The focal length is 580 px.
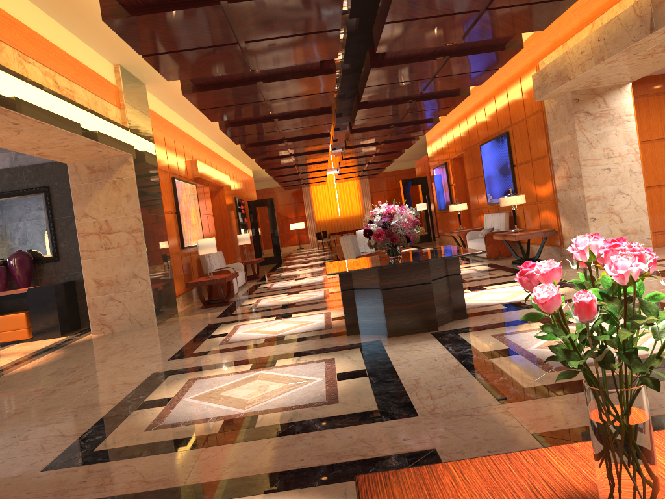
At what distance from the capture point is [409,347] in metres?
5.29

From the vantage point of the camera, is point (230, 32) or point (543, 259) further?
point (543, 259)

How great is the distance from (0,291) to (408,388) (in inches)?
326

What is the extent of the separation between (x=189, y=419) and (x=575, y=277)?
19.6ft

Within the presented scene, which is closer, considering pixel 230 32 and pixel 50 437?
pixel 50 437

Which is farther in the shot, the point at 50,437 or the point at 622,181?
the point at 622,181

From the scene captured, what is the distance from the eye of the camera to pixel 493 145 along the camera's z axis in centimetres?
1270

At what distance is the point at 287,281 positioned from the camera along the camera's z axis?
1385cm

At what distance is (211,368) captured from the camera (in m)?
5.59

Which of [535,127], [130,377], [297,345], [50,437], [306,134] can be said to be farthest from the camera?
[306,134]

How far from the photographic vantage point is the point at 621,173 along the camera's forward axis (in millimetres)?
8916

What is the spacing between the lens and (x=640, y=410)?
1143 mm

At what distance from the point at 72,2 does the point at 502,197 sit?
7349mm

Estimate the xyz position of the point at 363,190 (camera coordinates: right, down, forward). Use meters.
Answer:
(1.83, -2.07, 33.35)

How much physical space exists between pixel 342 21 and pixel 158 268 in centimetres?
493

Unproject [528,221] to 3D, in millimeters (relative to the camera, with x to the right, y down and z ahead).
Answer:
(3872, -103, 11341)

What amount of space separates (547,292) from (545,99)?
29.8 ft

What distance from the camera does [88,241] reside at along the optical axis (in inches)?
358

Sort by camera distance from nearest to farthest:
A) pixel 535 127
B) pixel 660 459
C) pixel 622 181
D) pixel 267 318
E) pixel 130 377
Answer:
pixel 660 459, pixel 130 377, pixel 267 318, pixel 622 181, pixel 535 127

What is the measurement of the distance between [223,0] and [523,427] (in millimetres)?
4179

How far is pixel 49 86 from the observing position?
263 inches

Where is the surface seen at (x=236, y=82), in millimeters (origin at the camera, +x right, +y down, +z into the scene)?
(-1328, -1990, 7977)

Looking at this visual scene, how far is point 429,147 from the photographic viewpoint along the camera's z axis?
19.9m
